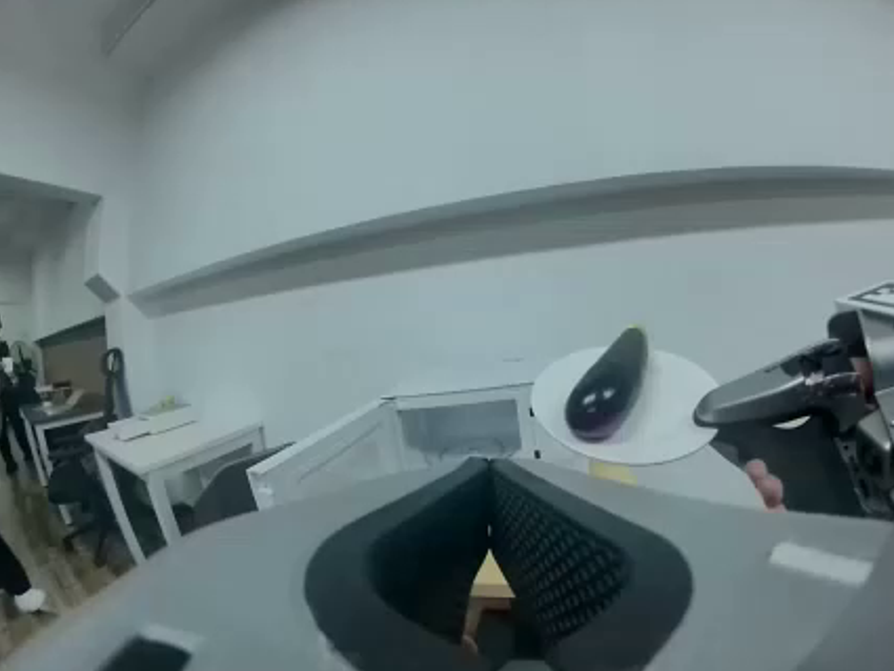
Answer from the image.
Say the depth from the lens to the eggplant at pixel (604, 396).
The eggplant at pixel (604, 396) sits about 21.9 centimetres away.
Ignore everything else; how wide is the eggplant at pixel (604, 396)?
Probably around 4.0 centimetres.
